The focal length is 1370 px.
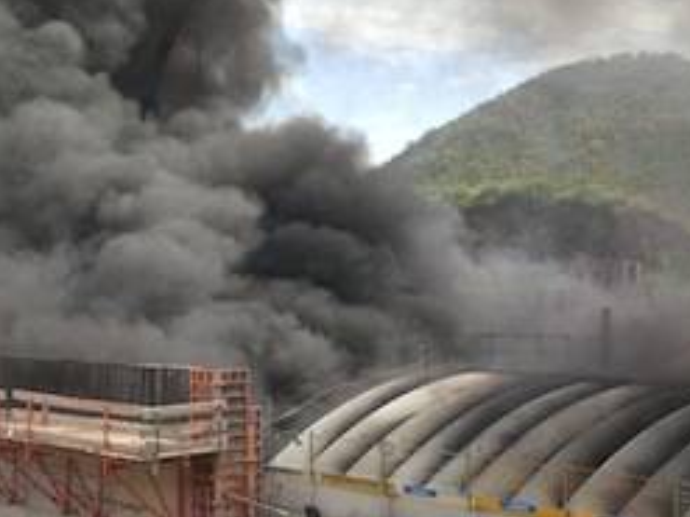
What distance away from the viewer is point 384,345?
75.6 ft

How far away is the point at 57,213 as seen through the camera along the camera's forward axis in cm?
2300

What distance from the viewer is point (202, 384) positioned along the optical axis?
1723cm

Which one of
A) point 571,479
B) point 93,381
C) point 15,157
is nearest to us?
point 571,479

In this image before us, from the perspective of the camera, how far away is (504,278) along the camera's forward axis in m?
29.5

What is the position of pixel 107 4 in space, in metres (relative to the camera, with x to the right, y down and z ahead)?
(-4.47, -4.78, 25.76)

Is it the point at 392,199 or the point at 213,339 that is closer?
the point at 213,339

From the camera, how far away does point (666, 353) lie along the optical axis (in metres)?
23.2

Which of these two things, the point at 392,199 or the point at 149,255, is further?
the point at 392,199

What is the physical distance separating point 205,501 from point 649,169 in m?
64.1

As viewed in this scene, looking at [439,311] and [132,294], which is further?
[439,311]

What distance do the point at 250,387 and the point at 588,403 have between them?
4.28 meters

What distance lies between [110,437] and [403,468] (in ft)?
12.1

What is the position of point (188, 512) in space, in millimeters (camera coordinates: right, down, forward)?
(-2004, 3263, 17401)

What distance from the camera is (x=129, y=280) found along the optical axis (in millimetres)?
21184

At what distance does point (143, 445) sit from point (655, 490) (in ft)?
19.6

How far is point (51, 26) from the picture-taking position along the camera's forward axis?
24.3m

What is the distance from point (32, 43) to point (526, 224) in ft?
132

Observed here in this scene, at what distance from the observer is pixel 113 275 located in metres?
21.4

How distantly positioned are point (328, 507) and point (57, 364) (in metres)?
5.58

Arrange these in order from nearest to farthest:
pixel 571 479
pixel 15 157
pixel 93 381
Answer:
pixel 571 479
pixel 93 381
pixel 15 157

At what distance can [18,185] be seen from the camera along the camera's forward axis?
76.3 feet

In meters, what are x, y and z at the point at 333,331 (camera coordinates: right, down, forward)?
(-0.19, 1.20, 22.78)
